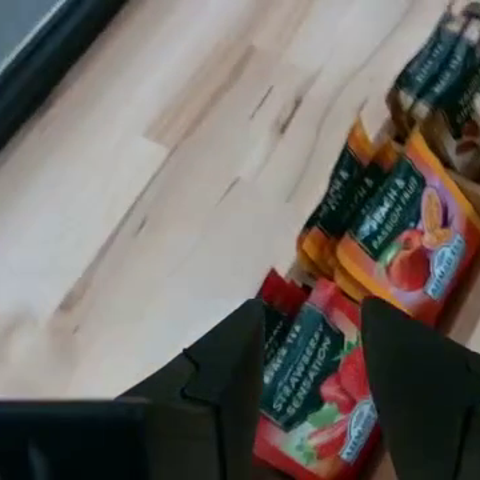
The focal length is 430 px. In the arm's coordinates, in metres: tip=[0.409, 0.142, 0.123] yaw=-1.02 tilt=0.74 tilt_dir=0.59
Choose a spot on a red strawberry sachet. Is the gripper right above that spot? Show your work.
Red strawberry sachet: pixel (306, 399)
Where the gripper would land: (309, 351)
Gap right in the image: about -0.001 m
Gap up in the image: about -0.017 m
Image right, in the arm's axes = (cos(yaw), sin(yaw)) = (cos(-1.02), sin(-1.02)) = (0.523, -0.852)
Image up, in the arm's axes = (-sin(yaw), cos(yaw)) = (0.852, 0.523)
Move = gap right * image right + gap up * image up = -0.001 * (0.523, -0.852) + (-0.017) * (0.852, 0.523) = (-0.015, -0.008) m
Goal = tip + move = (0.409, 0.142) + (-0.015, -0.008) = (0.394, 0.134) m
Distance to move = sqrt((-0.015)^2 + (-0.008)^2) = 0.017 m
Lined up (within 0.02 m)? 0.017 < 0.02, so yes
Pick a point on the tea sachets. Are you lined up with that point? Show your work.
Tea sachets: pixel (407, 240)
Where the gripper would land: (309, 351)
Gap right in the image: about 0.043 m
Gap up in the image: about 0.047 m
Image right, in the arm's axes = (cos(yaw), sin(yaw)) = (cos(-1.02), sin(-1.02)) = (0.523, -0.852)
Image up, in the arm's axes = (-sin(yaw), cos(yaw)) = (0.852, 0.523)
Move = gap right * image right + gap up * image up = 0.043 * (0.523, -0.852) + 0.047 * (0.852, 0.523) = (0.063, -0.012) m
Goal = tip + move = (0.409, 0.142) + (0.063, -0.012) = (0.472, 0.130) m
Distance to move = sqrt(0.063^2 + (-0.012)^2) = 0.064 m
Lined up (within 0.02 m)? 0.064 >= 0.02, so no
